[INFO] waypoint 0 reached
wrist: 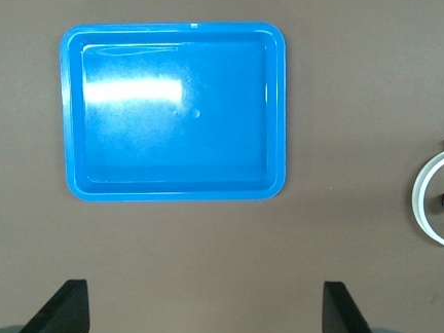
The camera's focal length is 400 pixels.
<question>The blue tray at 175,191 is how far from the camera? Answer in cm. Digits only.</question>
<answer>61.2</answer>
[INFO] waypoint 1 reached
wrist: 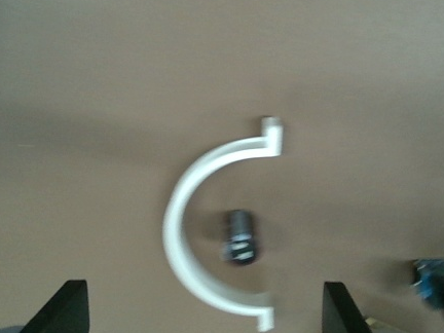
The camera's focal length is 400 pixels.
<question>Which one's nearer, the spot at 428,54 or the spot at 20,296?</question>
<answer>spot at 428,54</answer>
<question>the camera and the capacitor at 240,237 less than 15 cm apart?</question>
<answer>No.</answer>
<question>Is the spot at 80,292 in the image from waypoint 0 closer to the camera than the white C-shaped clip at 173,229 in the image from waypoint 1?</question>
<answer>Yes.</answer>
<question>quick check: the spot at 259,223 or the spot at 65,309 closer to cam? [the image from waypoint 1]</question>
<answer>spot at 65,309</answer>
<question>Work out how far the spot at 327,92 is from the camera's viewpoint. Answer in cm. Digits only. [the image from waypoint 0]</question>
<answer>61.4</answer>
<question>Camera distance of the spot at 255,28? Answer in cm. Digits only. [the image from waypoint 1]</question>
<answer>30.2</answer>
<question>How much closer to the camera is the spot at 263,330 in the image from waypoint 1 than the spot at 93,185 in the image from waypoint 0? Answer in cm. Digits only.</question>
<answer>26.1</answer>
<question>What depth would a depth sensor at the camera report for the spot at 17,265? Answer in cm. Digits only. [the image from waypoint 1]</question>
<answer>37.6</answer>
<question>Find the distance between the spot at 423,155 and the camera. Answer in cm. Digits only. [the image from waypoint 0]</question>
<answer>62.8</answer>
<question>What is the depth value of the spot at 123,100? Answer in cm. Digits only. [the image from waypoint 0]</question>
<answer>61.5</answer>
